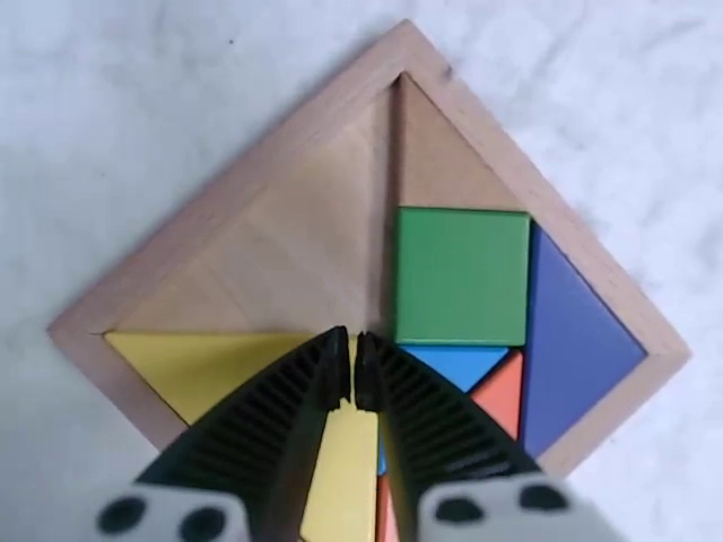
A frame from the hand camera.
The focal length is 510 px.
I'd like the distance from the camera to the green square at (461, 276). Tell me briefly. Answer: 13.2 cm or so.
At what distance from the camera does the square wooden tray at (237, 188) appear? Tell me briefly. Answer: I'd say 13.2 cm.
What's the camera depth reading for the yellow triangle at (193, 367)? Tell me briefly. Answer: The camera is 13.1 cm from the yellow triangle at (193, 367).
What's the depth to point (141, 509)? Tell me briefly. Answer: 7.3 cm.
